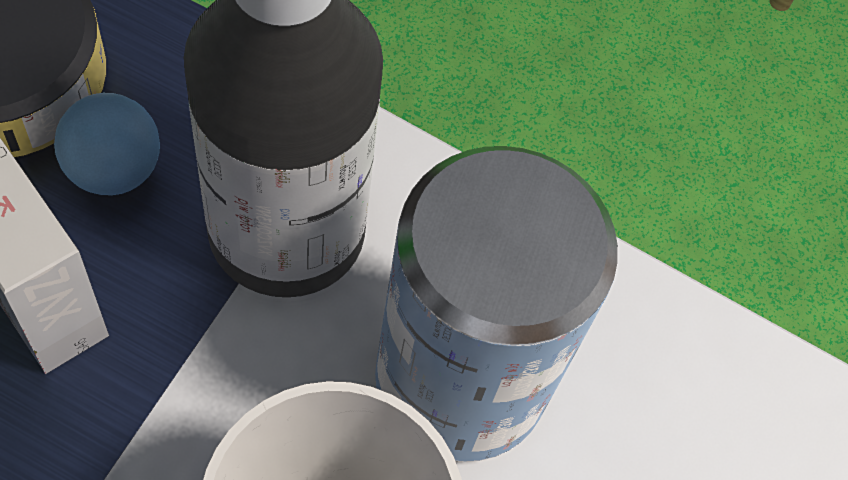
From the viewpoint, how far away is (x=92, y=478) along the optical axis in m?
0.435

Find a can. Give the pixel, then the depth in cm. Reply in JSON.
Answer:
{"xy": [492, 293], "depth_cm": 34.8}

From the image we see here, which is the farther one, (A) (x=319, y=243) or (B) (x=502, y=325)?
(A) (x=319, y=243)

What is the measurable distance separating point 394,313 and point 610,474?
124mm

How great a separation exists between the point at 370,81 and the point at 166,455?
0.529 feet

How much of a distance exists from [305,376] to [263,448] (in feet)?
0.248

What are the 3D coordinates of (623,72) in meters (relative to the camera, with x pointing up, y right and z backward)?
(0.206, 0.245, -1.497)

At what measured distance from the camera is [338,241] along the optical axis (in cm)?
44.7

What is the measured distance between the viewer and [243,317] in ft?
1.539

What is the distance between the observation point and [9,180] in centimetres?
40.4

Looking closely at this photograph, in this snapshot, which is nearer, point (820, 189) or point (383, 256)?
point (383, 256)

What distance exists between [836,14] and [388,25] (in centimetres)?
58.1

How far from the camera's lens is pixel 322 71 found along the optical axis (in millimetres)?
364

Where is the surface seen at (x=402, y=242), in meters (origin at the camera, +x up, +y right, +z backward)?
(-0.001, -0.006, -0.356)

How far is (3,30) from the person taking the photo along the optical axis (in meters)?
0.476

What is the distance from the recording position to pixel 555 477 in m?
0.452

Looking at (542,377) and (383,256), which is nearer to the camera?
(542,377)

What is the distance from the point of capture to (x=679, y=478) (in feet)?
1.496
